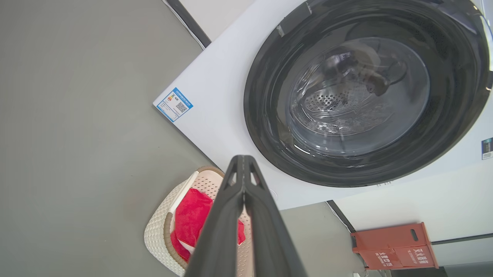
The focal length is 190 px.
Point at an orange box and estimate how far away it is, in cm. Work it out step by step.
Position in the image: (394, 248)
Edge pixels: (361, 255), (430, 245)
Size in the image = √((430 − 361)² + (255 − 245)²) = 70 px
Real size ≈ 41.2 cm
Distance = focal length × real size / size in the image = 190 × 41.2 / 70 = 111.8 cm
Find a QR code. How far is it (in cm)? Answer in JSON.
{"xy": [180, 106], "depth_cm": 51.9}
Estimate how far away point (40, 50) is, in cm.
40.4
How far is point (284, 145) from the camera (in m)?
0.51
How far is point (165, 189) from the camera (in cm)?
49.8
